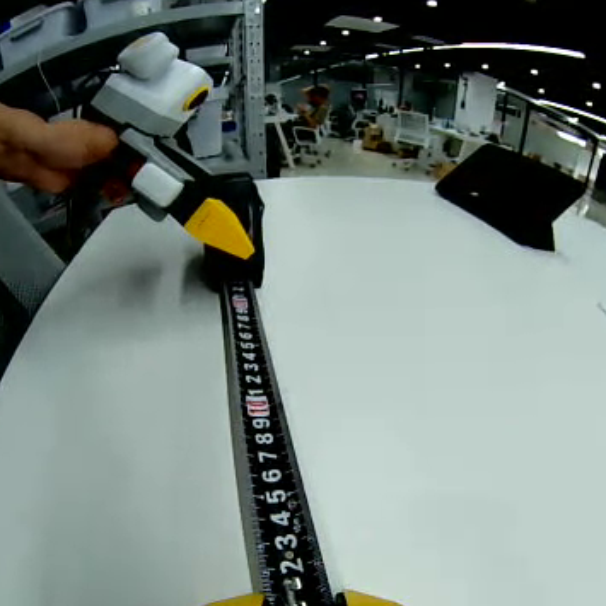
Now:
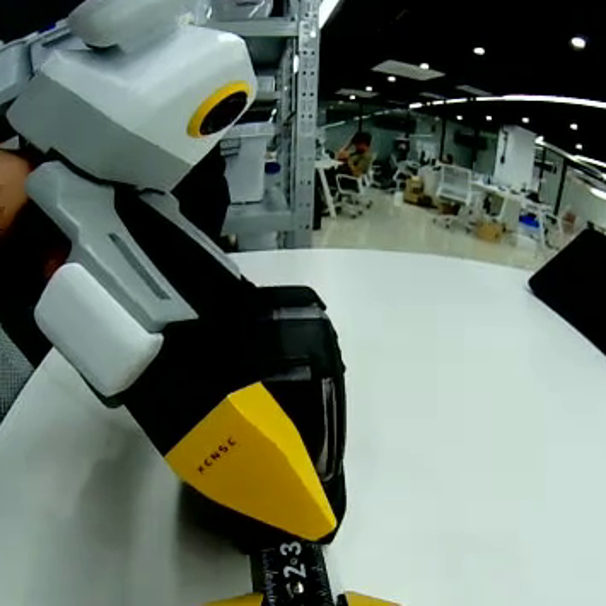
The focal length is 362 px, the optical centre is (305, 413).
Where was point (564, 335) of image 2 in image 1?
[459, 217]
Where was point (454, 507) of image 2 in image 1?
[344, 278]
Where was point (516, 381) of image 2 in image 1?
[403, 234]
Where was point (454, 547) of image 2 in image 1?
[342, 291]
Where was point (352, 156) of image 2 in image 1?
[308, 108]
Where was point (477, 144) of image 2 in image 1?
[437, 91]
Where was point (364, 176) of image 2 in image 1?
[321, 127]
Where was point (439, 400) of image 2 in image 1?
[341, 241]
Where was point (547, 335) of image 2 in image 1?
[442, 216]
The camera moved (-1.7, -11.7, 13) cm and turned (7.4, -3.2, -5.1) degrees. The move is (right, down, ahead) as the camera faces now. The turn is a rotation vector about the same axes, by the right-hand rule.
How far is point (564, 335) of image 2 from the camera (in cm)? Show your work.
Match in image 1: (459, 217)
Lens distortion: too large to triangulate
Depth ≈ 31.6 cm
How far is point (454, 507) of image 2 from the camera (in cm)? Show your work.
Match in image 1: (344, 278)
Lens distortion: too large to triangulate
Depth ≈ 16.3 cm
